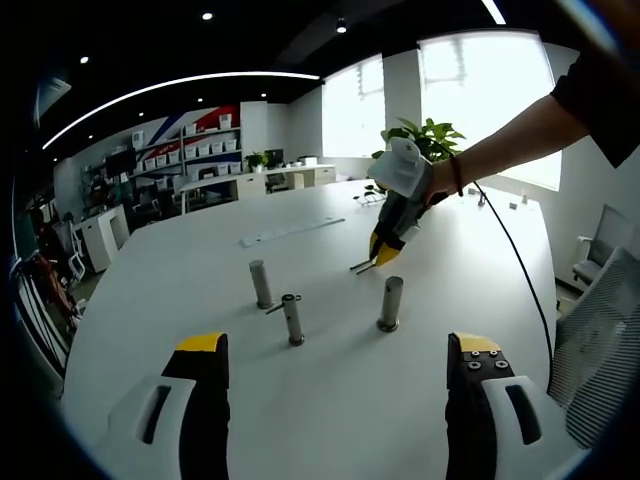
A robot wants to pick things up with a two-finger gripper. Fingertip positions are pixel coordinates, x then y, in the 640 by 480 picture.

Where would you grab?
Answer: [[265, 322], [314, 316]]

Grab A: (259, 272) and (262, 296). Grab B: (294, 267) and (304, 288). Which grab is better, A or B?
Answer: A

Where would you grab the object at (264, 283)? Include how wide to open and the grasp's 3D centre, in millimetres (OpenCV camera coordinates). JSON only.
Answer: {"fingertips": [[245, 287], [275, 280]], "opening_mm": 41, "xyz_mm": [-94, 53, 262]}

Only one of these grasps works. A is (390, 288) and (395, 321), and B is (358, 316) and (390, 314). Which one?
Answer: A

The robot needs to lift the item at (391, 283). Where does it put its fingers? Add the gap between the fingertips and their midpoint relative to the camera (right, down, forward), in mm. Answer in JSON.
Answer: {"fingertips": [[379, 312], [403, 295]], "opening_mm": 42, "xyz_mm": [65, 66, 219]}

